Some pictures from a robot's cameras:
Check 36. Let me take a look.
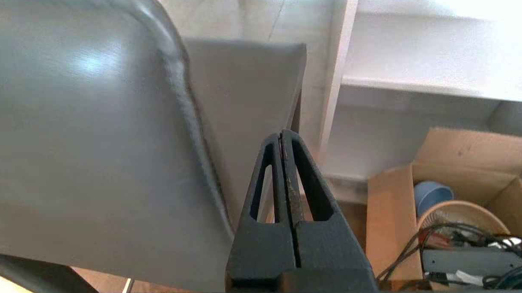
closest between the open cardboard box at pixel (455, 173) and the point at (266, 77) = the point at (266, 77)
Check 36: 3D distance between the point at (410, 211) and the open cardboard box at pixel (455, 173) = 19 cm
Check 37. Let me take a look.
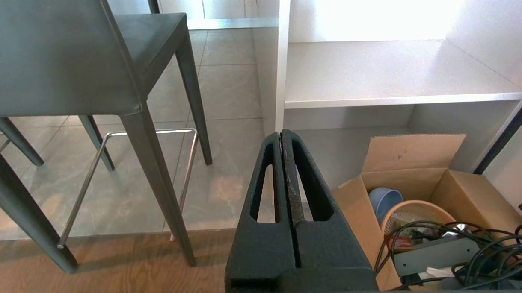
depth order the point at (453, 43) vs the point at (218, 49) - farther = the point at (218, 49)
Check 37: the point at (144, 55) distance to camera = 52 cm
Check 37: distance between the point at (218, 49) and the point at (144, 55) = 148 cm
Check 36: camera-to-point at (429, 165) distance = 70 cm
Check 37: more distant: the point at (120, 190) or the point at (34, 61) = the point at (120, 190)
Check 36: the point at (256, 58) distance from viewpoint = 43 cm
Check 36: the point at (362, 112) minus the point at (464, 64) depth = 42 cm
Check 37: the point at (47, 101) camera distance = 43 cm
